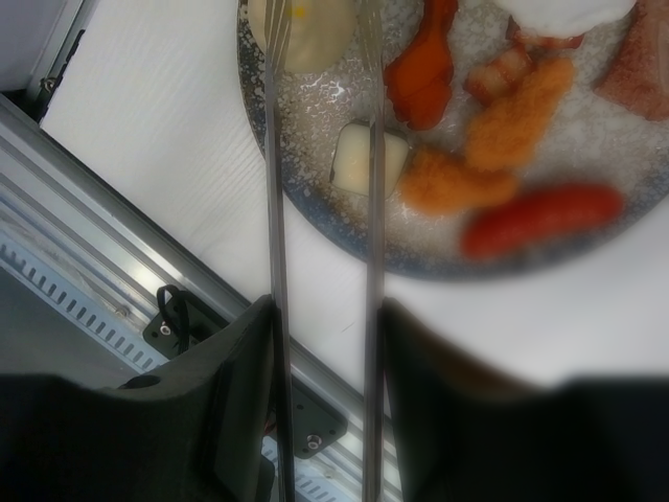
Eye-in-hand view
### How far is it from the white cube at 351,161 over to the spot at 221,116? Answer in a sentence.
My estimate is 102 mm.

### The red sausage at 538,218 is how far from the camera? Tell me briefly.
240 mm, roughly.

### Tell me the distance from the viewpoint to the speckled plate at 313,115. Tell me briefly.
Depth: 263 mm.

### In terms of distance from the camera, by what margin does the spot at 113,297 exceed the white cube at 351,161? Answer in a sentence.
It's 111 mm deeper.

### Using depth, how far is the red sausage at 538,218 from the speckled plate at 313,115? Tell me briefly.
153 mm or so.

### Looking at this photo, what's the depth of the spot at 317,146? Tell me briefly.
Somewhere near 270 mm.

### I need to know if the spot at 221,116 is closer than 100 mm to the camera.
No

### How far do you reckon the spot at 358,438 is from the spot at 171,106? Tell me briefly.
Straight line: 326 mm.

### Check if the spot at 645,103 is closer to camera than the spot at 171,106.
Yes

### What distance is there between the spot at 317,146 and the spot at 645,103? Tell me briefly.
Approximately 190 mm.

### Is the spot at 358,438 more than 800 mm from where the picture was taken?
No

